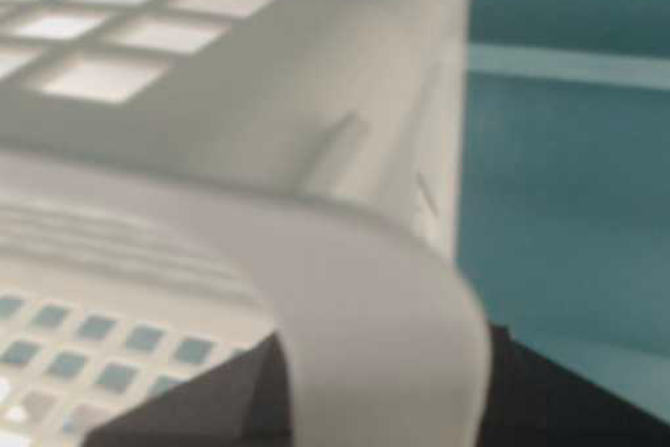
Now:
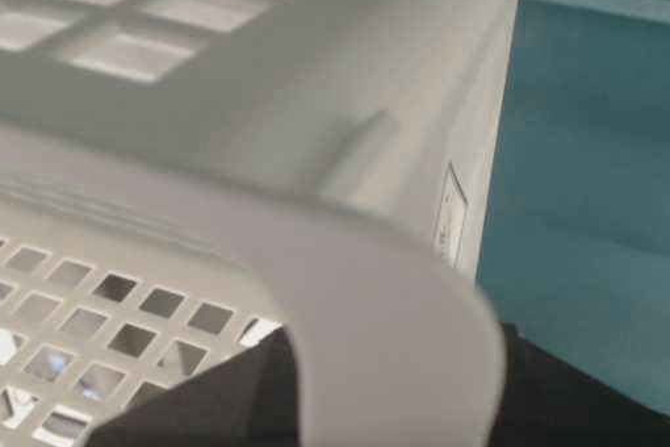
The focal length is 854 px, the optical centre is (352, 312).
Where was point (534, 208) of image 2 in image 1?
[515, 313]
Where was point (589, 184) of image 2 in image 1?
[579, 284]
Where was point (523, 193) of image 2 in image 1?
[500, 297]
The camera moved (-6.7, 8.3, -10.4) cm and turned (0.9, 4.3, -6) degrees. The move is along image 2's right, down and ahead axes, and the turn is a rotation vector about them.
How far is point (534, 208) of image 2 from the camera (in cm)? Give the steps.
Match in image 1: (515, 313)
Lens distortion: small
With the camera's turn undone = (515, 313) rotated by (-0.9, -4.3, 6) degrees = (448, 340)
Disparity in y = 340 - 208 = 132 px
Pixels from centre = 340 - 312 = 28 px
Depth = (focal length * move down - pixels from centre * move ahead) / disparity = (854 * 8.3 - 28 * (-10.4)) / 132 = (7088.2 - (-291.2)) / 132 = 7379.4 / 132 = 55.9 cm
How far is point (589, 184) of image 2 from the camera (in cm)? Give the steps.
Match in image 1: (579, 284)
Lens distortion: small
With the camera's turn undone = (579, 284) rotated by (-0.9, -4.3, 6) degrees = (513, 318)
Disparity in y = 318 - 184 = 134 px
Pixels from centre = 318 - 312 = 6 px
Depth = (focal length * move down - pixels from centre * move ahead) / disparity = (854 * 8.3 - 6 * (-10.4)) / 134 = (7088.2 - (-62.4)) / 134 = 7150.6 / 134 = 53.4 cm
